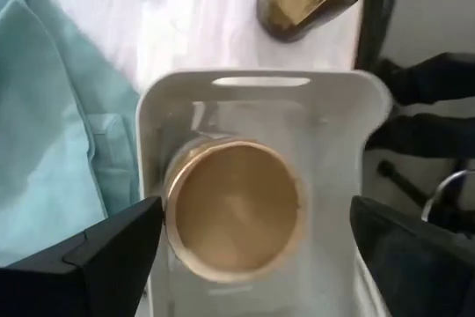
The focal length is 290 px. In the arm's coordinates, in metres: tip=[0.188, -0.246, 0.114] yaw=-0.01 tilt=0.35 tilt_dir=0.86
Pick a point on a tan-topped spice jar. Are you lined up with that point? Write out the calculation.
Tan-topped spice jar: pixel (231, 207)
Going straight down, the gripper lands at: (250, 203)
Gap right in the picture ≈ -0.007 m
Gap up in the picture ≈ -0.001 m
Picture right, in the arm's axes = (cos(yaw), sin(yaw)) = (cos(-0.01), sin(-0.01)) = (1.000, -0.010)
Picture up, in the arm's axes = (-sin(yaw), cos(yaw)) = (0.010, 1.000)
Move = gap right × picture right + gap up × picture up = -0.007 × (1.000, -0.010) + (-0.001) × (0.010, 1.000) = (-0.007, -0.001) m
New position = tip + move = (0.188, -0.246) + (-0.007, -0.001) = (0.181, -0.247) m
Length of the move = √((-0.007)² + (-0.001)²) = 0.007 m
Lined up (within 0.02 m)? 0.007 < 0.02, so yes
